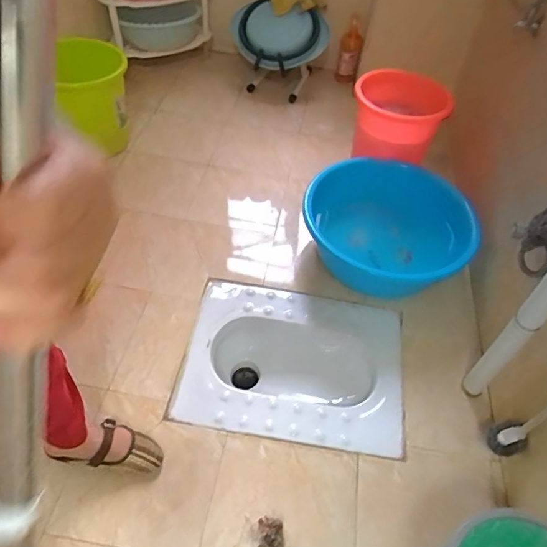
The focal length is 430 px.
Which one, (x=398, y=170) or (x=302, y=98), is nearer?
(x=398, y=170)

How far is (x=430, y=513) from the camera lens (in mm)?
842

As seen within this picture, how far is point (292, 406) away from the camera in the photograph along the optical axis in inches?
40.52

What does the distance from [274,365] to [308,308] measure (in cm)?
18.7

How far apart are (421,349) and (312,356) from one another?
0.300 meters

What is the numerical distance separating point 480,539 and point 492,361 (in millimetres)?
426

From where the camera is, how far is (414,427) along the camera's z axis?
104.3 centimetres

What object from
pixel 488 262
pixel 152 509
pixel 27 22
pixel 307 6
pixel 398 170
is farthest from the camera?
pixel 307 6

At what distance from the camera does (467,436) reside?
3.300 ft

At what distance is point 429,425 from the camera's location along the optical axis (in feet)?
3.394

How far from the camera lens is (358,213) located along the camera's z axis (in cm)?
132.7

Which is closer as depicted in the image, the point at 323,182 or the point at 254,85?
the point at 323,182

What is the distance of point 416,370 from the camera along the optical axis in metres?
1.116

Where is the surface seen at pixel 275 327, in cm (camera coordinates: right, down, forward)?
(0.7, 15.4, 123.6)

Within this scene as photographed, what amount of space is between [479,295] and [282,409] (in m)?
0.640

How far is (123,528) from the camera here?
83.0 cm

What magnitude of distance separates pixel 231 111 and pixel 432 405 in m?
1.532

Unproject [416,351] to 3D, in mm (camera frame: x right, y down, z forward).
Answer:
(386, 212, 1158)

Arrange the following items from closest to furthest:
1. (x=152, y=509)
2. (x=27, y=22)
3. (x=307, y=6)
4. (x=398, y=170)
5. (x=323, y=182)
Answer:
(x=27, y=22) < (x=152, y=509) < (x=398, y=170) < (x=323, y=182) < (x=307, y=6)

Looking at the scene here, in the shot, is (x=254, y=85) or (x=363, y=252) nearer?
(x=363, y=252)

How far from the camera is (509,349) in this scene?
35.96 inches

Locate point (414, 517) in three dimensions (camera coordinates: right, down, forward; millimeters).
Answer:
(277, 480, 835)

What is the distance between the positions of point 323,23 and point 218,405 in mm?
1528
